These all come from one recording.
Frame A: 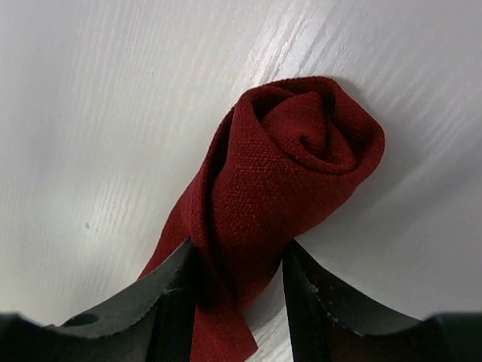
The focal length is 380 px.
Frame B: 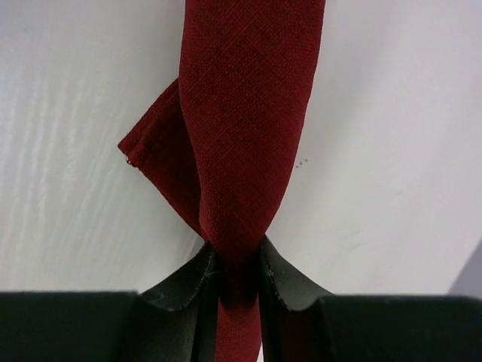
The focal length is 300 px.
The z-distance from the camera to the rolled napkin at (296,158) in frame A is 107 mm.
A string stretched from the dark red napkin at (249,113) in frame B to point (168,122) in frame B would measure 43 mm.
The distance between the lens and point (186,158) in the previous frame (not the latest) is 169 mm.
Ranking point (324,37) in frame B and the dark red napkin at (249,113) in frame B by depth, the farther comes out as point (324,37) in frame B.
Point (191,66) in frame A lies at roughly 154 mm from the camera.
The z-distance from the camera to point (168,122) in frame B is 130 mm.
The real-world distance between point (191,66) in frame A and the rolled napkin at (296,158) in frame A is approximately 70 mm.
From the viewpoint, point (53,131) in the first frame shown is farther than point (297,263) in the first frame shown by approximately 100 mm.
